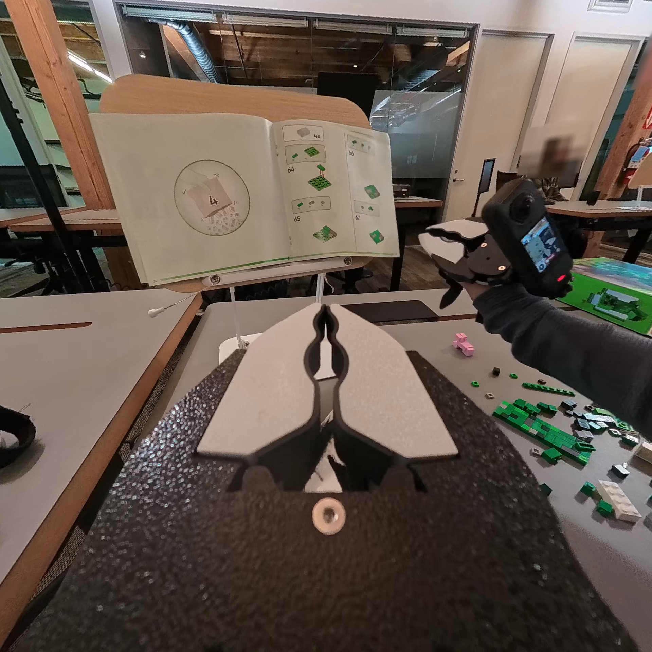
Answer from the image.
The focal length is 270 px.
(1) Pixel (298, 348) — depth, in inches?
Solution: 3.8 inches
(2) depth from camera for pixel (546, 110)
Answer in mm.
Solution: 3557 millimetres
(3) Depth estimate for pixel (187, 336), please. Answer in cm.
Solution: 56.3 centimetres
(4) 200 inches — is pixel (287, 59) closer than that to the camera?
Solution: yes
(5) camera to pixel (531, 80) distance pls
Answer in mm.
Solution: 3418 millimetres
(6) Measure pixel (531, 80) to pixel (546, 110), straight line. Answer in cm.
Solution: 41.3 centimetres
